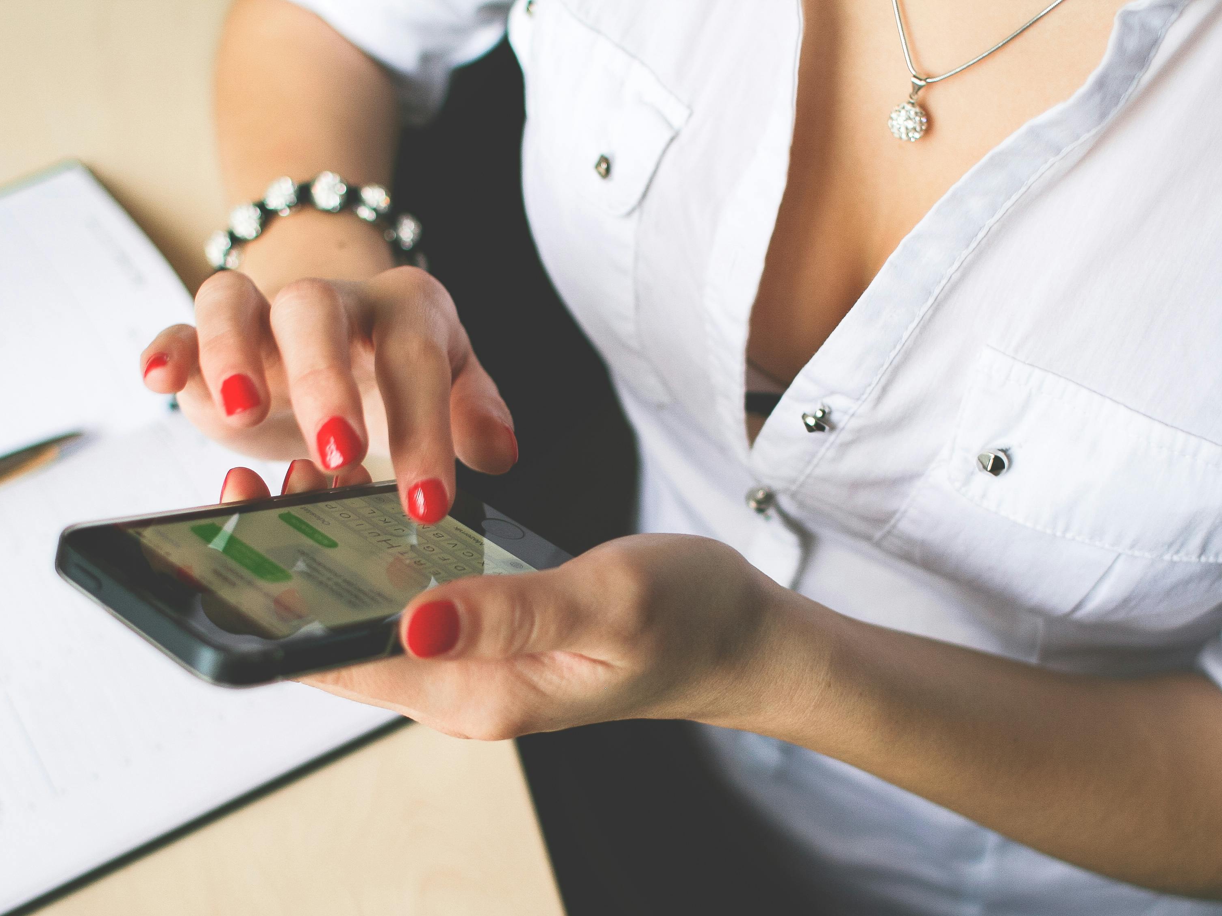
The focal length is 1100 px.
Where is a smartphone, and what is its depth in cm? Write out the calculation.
Position in the image: (285, 574)
Edges: (77, 588), (565, 554)
Size in the image = sqrt((565 - 77)^2 + (588 - 554)^2) = 489 px
Real size ≈ 10.4 cm
Depth = focal length * real size / size in the image = 1100 * 10.4 / 489 = 23.4 cm
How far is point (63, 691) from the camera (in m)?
0.295
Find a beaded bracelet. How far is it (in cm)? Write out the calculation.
Position in the image: (323, 201)
Edges: (206, 239), (416, 220)
Size in the image = sqrt((416 - 206)^2 + (239 - 220)^2) = 211 px
Real size ≈ 7.4 cm
Depth = focal length * real size / size in the image = 1100 * 7.4 / 211 = 38.6 cm
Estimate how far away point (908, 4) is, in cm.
30.5
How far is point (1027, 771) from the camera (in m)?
0.316
